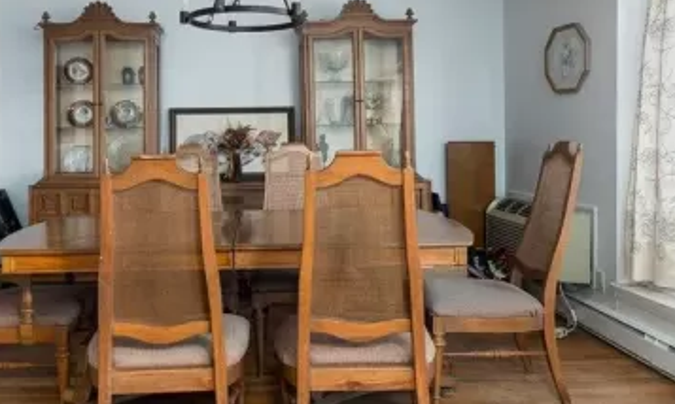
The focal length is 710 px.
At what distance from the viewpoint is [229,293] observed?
3.42 meters

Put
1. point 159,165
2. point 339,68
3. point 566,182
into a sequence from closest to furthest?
1. point 159,165
2. point 566,182
3. point 339,68

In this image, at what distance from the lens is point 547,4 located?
4.53 metres

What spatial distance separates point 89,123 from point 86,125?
3 cm

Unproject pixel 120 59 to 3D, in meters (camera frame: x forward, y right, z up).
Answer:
(4.59, -1.46, 0.96)

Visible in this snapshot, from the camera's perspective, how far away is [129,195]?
198 centimetres

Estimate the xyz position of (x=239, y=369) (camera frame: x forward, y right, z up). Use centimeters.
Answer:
(229, -32, -54)

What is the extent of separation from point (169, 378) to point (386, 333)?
665 mm

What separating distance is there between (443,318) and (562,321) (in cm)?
178

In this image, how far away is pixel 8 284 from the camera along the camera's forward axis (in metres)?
4.28

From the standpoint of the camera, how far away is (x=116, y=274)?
6.69 ft

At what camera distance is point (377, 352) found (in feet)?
7.25

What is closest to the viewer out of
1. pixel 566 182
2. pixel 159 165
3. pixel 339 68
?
pixel 159 165

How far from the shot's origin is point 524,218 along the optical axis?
14.5 feet

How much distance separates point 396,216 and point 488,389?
135cm

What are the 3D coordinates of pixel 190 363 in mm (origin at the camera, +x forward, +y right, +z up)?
(2135, -450, -486)

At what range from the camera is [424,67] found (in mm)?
5158

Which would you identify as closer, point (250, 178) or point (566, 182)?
point (566, 182)

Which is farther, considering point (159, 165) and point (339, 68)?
point (339, 68)

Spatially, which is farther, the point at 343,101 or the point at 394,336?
the point at 343,101

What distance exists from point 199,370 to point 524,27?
361cm

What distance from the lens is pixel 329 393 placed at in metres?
2.77

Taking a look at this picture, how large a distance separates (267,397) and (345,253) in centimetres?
111
